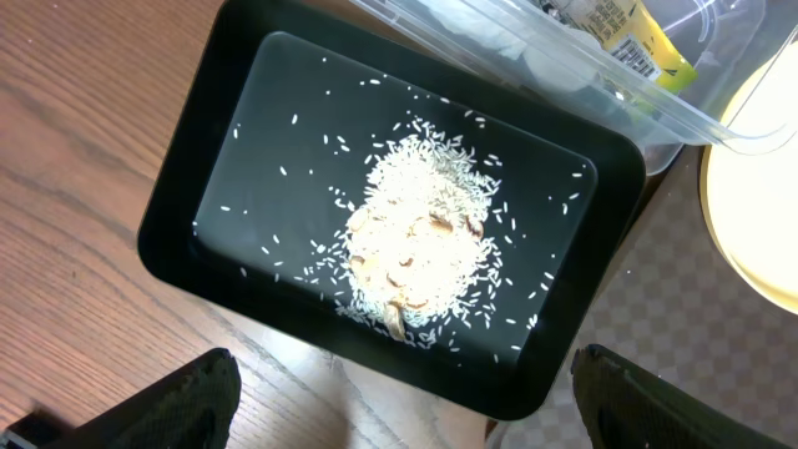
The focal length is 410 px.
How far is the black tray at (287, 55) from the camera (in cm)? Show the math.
Real size ≈ 27.4 cm
Edge pixels: (180, 122), (594, 292)
Size in pixels = sqrt((594 - 180)^2 + (292 - 122)^2) = 448 px
Distance = focal length * real size / size in pixels = 410 * 27.4 / 448 = 25.1 cm
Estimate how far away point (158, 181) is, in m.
0.245
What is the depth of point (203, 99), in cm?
25.0
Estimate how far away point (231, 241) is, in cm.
28.5
